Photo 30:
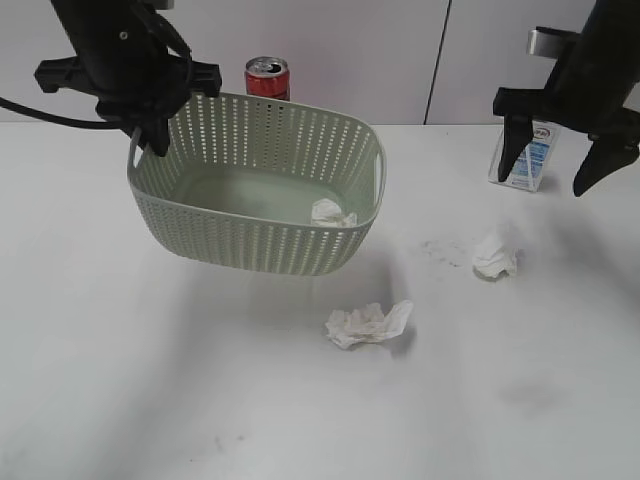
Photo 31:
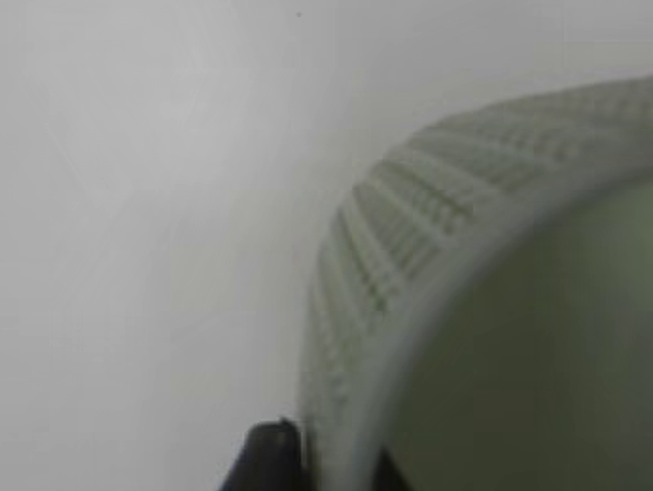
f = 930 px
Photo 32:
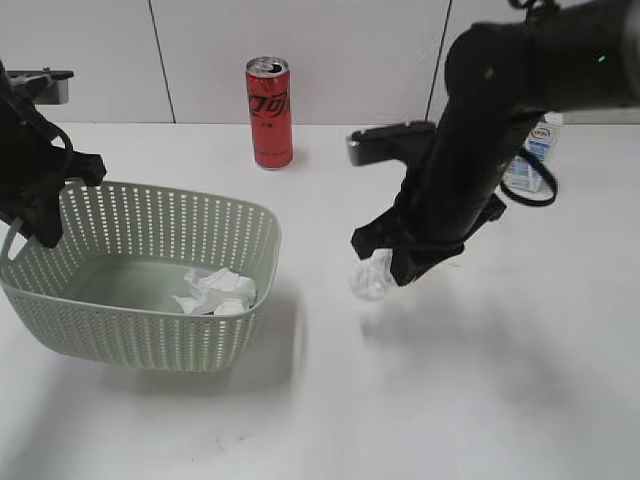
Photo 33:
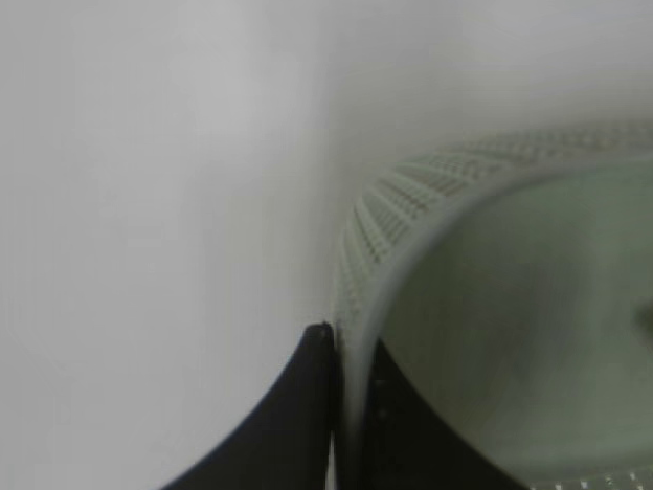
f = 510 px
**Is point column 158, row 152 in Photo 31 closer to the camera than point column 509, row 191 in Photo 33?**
No.

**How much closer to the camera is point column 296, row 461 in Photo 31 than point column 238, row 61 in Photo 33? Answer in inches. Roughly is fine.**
3

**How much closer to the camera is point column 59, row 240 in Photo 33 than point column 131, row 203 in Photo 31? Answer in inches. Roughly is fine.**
2

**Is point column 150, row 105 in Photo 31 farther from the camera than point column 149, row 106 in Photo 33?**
Yes.

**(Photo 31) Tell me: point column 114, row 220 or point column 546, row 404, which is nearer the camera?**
point column 546, row 404

